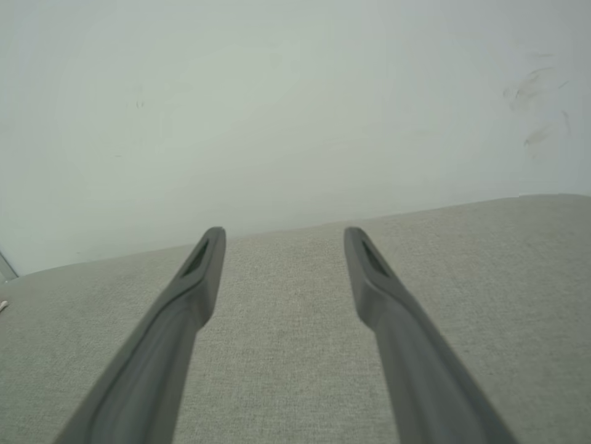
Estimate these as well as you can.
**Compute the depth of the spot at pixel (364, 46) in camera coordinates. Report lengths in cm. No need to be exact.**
53 cm.

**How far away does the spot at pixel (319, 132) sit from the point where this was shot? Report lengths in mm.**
607 mm.

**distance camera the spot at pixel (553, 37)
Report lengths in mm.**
496 mm.

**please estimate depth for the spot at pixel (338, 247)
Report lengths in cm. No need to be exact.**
41 cm.

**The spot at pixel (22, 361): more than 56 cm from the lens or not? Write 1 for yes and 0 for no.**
0

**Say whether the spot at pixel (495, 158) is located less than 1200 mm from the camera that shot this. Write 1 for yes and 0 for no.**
1

